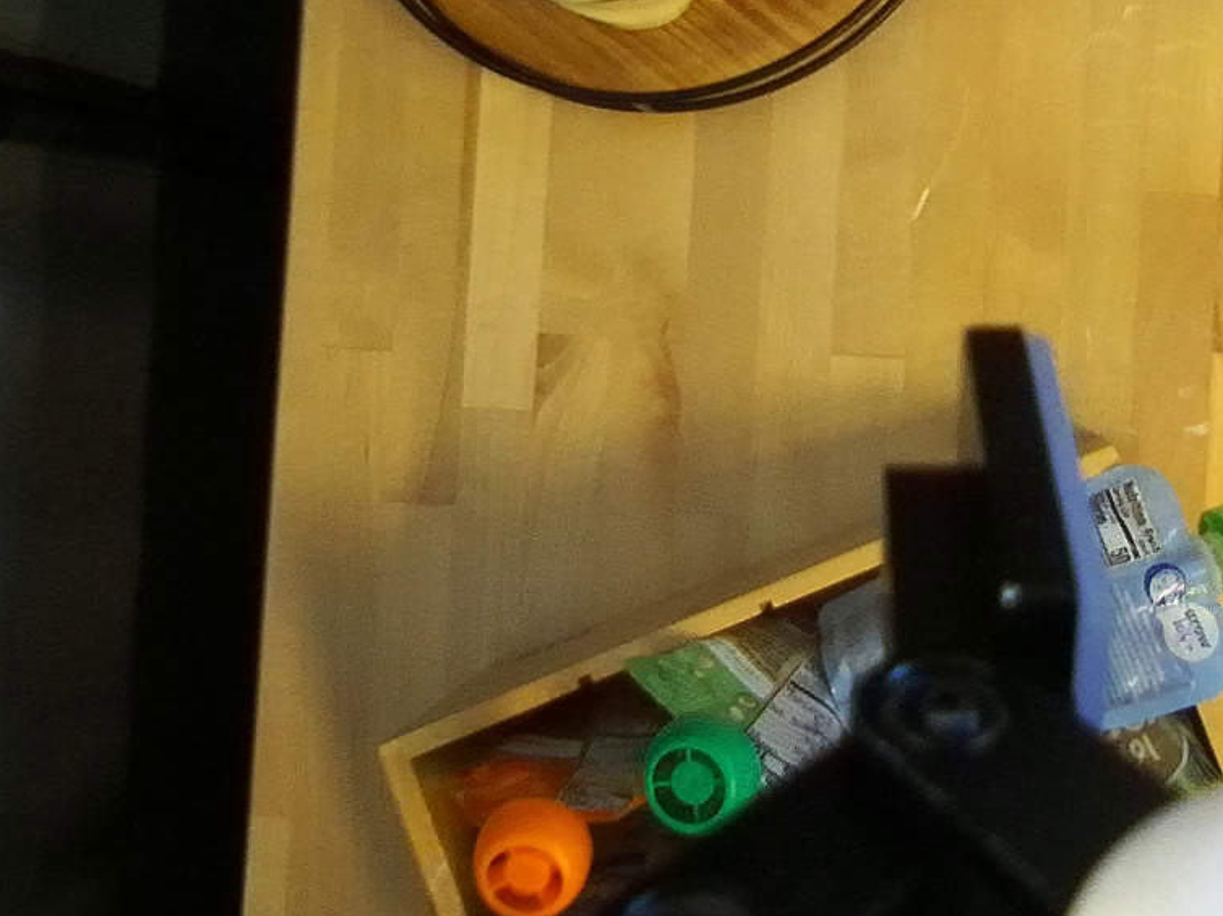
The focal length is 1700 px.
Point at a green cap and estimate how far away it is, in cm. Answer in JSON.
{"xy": [703, 762], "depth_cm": 48.9}
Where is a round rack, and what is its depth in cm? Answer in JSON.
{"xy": [779, 15], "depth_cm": 62.4}
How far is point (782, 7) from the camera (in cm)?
62.3
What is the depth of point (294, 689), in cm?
65.7
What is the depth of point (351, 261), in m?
0.660
